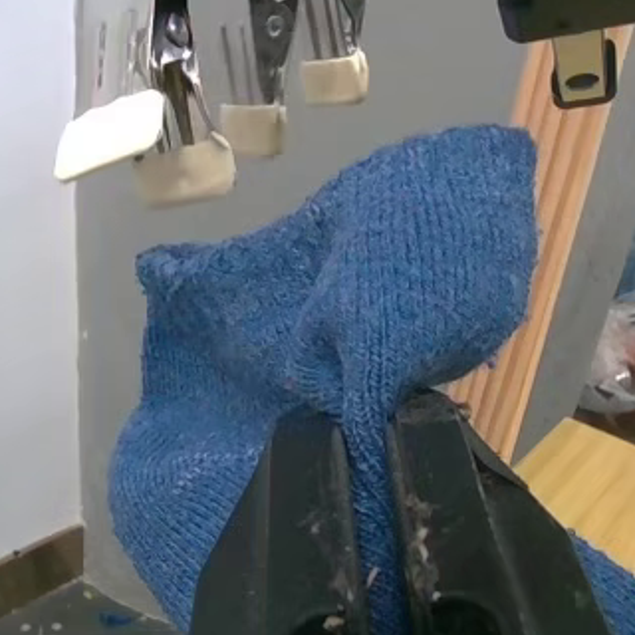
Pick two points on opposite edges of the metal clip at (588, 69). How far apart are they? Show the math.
True size ≈ 1.1 cm
Opposite edges: (554, 69), (616, 69)
Size in the image = 616 - 554 = 62 px
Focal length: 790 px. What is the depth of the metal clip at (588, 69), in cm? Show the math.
Depth = focal length · true size / size in the image = 790 · 1.1 / 62 = 14.0 cm
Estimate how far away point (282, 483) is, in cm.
7.8
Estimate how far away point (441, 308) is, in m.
0.092
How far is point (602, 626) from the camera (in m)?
0.064
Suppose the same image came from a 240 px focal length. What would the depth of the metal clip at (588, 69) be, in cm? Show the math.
Depth = focal length · true size / size in the image = 240 · 1.1 / 62 = 4.3 cm
